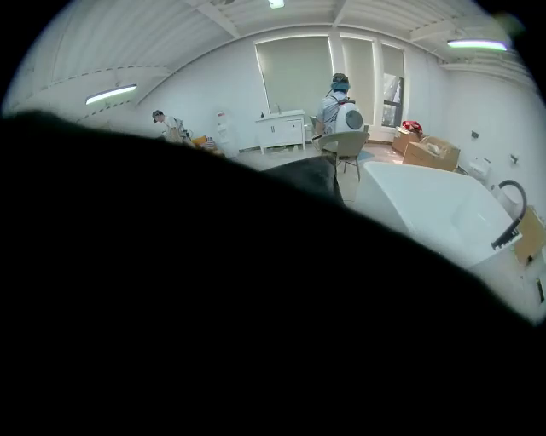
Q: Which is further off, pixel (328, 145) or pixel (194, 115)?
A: Pixel (194, 115) is further.
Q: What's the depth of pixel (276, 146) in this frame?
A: Looks like 2.68 m.
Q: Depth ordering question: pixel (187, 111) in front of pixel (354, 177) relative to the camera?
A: No.
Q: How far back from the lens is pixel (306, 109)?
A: Depth: 2.39 m.
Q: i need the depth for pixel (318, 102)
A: That's 2.23 m.
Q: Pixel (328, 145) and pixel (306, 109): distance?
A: Straight line: 2.00 m.
